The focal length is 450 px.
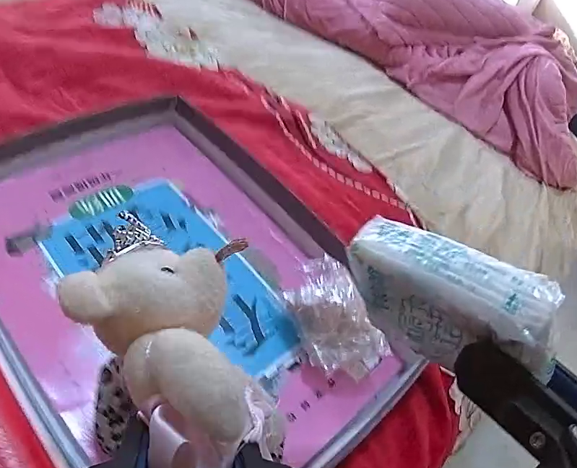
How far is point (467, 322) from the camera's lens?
125 mm

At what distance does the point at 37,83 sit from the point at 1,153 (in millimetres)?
145

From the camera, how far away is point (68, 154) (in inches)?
12.54

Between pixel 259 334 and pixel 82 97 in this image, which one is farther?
pixel 82 97

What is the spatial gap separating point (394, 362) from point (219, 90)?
0.31 metres

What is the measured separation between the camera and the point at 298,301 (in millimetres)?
274

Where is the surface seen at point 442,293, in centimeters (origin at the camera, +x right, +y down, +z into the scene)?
(4.7, 1.6, 12.7)

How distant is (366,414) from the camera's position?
0.821 ft

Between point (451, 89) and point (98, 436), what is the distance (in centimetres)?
69.4

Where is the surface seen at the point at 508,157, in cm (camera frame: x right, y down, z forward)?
(37.5, -14.1, 68.2)

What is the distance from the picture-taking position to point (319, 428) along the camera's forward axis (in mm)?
248

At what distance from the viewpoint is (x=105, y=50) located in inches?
16.73

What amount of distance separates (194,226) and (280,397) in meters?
0.14

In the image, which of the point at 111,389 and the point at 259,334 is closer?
the point at 111,389

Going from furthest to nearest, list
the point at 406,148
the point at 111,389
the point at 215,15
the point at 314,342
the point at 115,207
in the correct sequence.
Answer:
the point at 215,15 → the point at 406,148 → the point at 115,207 → the point at 314,342 → the point at 111,389

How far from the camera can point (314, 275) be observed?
0.919ft

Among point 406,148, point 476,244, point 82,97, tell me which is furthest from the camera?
point 406,148

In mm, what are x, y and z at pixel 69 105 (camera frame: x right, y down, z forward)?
(-196, -128, 369)

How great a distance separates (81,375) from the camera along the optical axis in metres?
0.22

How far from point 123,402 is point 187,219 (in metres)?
0.16

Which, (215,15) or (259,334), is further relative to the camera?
(215,15)

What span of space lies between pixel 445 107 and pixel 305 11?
0.28 meters

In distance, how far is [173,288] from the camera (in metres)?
0.12
